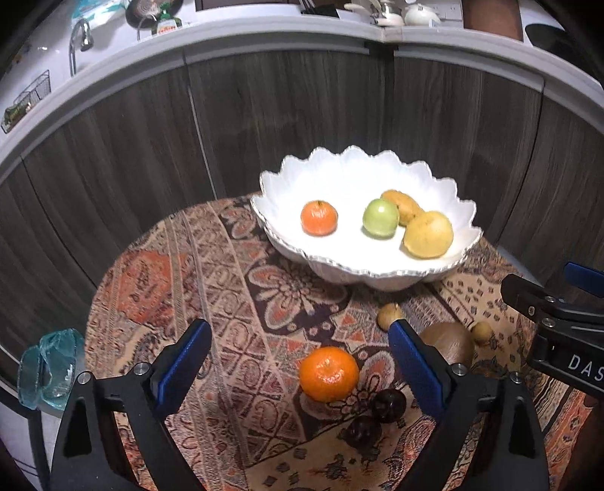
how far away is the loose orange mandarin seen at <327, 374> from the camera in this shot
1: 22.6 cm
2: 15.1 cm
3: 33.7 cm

2

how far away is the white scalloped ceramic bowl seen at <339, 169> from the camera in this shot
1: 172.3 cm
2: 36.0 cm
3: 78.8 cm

2

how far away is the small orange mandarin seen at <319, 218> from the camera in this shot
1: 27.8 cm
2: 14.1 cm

1

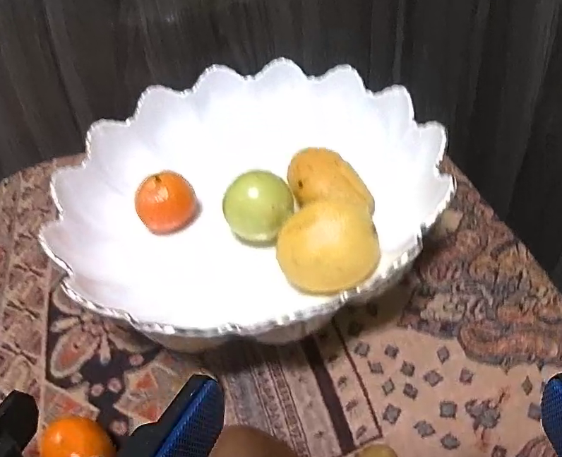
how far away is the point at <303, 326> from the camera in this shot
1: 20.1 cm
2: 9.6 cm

1

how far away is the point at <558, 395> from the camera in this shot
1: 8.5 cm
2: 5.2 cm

1

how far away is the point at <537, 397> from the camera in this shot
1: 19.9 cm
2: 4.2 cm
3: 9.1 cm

1

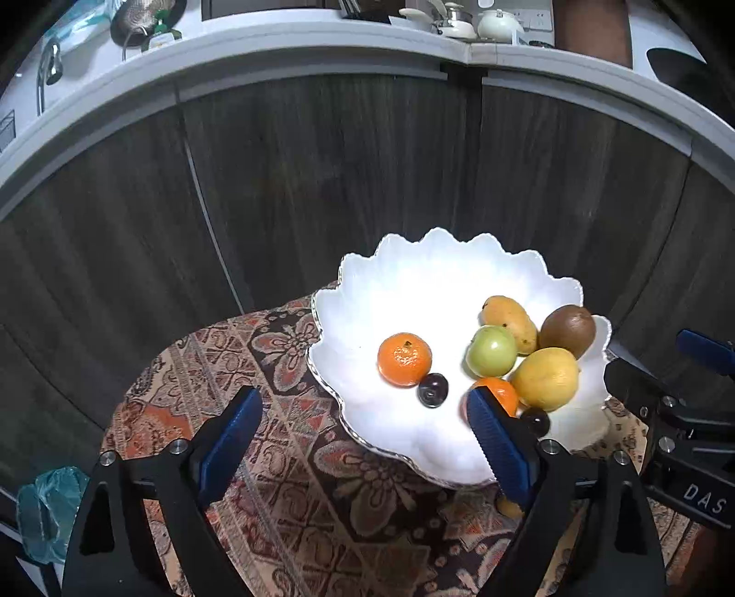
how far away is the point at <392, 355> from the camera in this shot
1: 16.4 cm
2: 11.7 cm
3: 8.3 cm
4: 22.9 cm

4

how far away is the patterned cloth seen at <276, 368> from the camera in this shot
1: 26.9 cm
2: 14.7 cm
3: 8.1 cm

1

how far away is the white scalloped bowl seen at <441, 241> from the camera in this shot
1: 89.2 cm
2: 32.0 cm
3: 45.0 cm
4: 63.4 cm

2

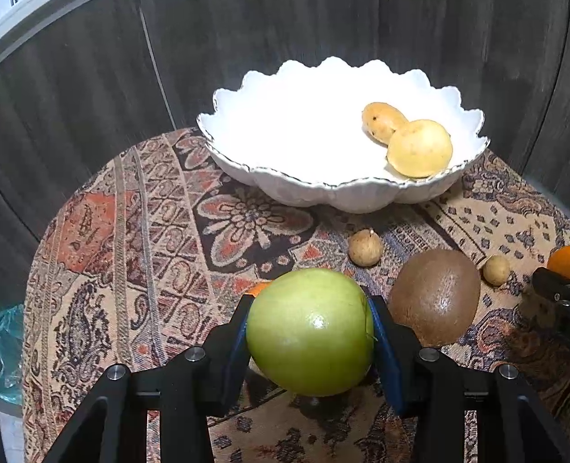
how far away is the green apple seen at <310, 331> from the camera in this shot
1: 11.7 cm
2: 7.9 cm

2

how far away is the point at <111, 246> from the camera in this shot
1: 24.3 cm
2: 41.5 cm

1

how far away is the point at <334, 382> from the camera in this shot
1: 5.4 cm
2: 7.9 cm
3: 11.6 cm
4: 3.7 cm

2

